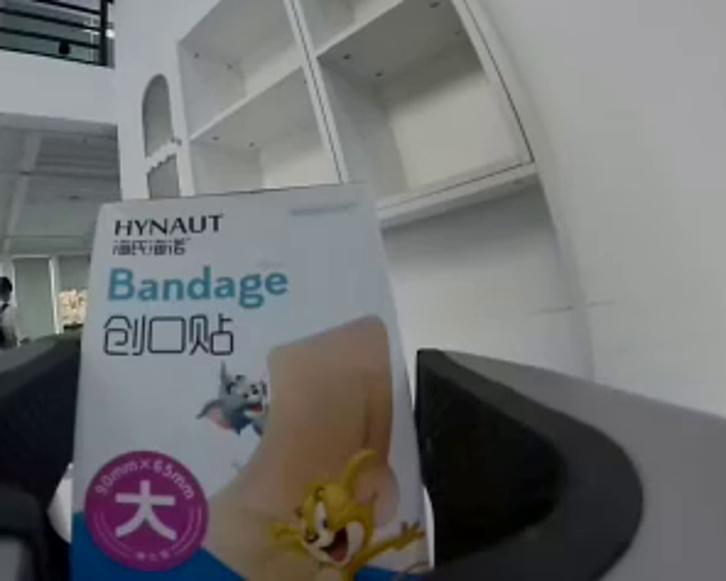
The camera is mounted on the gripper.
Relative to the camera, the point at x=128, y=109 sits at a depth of 171.5 centimeters.
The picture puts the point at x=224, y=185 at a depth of 88.2 centimeters.
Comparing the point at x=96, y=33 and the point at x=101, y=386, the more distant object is the point at x=96, y=33.
